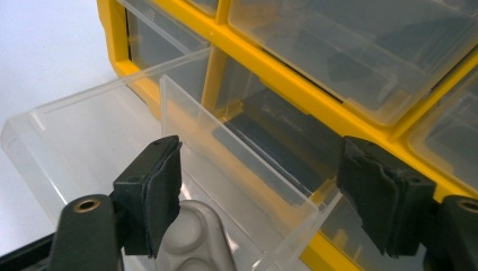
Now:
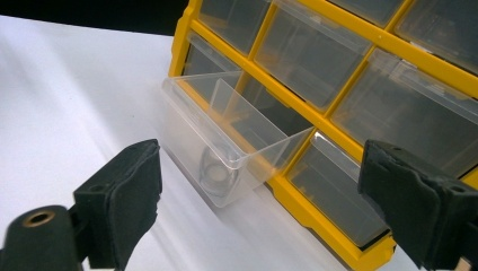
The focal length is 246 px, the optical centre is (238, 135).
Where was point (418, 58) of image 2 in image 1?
out of view
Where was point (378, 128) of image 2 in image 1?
out of view
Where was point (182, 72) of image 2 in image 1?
[128, 53]
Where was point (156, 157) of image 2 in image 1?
on the gripper
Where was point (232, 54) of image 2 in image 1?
[188, 16]
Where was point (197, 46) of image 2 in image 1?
[131, 8]
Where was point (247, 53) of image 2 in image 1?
[213, 9]
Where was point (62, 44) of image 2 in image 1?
out of view
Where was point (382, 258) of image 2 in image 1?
out of view
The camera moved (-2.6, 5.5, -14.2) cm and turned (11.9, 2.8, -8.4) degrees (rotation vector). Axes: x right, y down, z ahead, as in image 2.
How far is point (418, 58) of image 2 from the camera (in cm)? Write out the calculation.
Same point in image 1: out of view, so can't triangulate
Depth ≈ 19.6 cm
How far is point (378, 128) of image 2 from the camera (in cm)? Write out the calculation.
Same point in image 1: out of view, so can't triangulate
Depth ≈ 22.9 cm
